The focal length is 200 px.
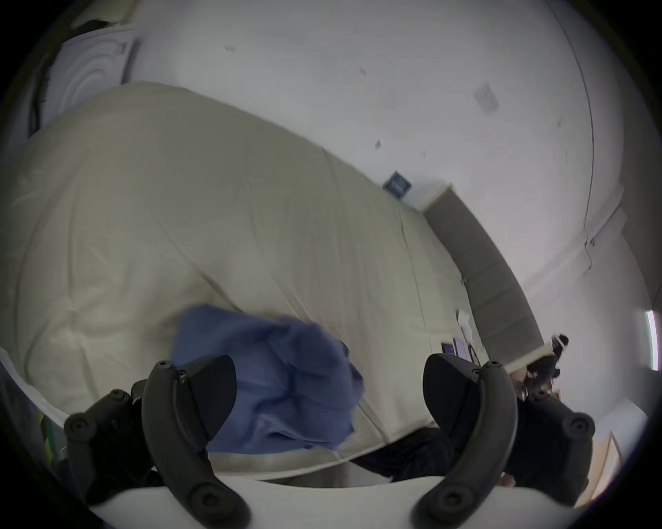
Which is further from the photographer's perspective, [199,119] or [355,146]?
[355,146]

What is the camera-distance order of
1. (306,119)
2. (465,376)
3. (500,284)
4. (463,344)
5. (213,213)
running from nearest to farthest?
1. (465,376)
2. (213,213)
3. (463,344)
4. (500,284)
5. (306,119)

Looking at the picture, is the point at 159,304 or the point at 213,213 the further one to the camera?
the point at 213,213

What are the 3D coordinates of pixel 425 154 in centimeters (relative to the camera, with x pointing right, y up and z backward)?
(60.6, 71.5, -104.3)

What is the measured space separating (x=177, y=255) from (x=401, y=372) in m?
0.46

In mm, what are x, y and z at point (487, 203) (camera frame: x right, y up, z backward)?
(1348, 536, -1285)

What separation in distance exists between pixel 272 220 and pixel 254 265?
11.9cm

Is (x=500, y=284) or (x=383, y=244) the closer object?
(x=383, y=244)

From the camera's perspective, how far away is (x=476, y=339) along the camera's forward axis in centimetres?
69.3

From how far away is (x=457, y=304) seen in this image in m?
0.76

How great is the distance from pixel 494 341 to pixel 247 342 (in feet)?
3.33

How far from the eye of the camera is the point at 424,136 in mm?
948

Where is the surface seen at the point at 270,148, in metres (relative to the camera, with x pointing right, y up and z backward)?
(-0.200, 0.387, -0.553)

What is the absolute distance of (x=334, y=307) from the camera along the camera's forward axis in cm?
34.9

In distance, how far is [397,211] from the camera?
96.4 cm

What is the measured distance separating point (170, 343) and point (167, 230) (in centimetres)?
16.6

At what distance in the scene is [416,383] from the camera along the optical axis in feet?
1.21

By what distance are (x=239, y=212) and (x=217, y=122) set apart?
1.472 feet

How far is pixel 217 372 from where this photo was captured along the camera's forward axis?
6.9cm

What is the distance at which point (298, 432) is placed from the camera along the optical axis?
16.7 centimetres

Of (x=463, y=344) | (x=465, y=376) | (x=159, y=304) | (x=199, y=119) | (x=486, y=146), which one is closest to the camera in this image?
(x=465, y=376)

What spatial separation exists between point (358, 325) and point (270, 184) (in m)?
0.38

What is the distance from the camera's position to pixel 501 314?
2.225 ft
